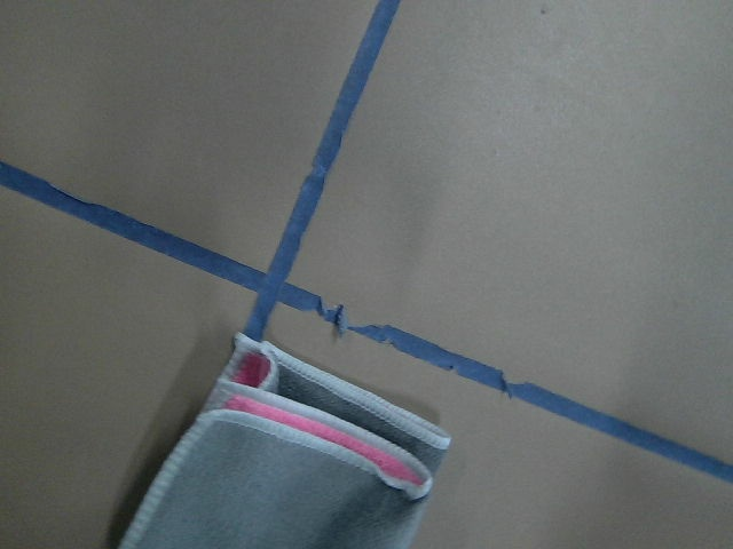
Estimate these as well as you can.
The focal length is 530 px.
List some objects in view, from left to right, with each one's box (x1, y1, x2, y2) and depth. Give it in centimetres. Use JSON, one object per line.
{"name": "blue tape strip", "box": [0, 162, 733, 484], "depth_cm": 25.9}
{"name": "gray folded cloth", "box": [120, 334, 450, 549], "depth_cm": 24.6}
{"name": "blue tape strip", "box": [244, 0, 400, 341], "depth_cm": 26.5}

